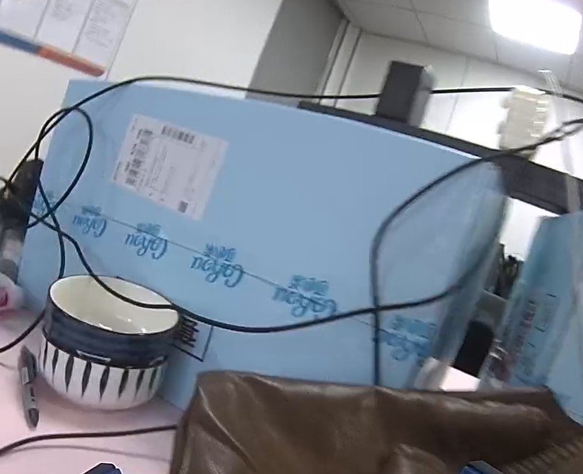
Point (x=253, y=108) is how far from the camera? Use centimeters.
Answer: 43.1 cm.
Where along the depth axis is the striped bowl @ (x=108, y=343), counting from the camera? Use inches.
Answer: 14.1 in.
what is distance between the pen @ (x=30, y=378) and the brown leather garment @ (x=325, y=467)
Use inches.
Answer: 11.0 in.
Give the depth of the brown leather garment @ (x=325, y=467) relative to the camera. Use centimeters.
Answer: 21.8 cm.
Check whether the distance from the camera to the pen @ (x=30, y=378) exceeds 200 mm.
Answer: Yes.
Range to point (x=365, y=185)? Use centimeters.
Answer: 37.5 cm.
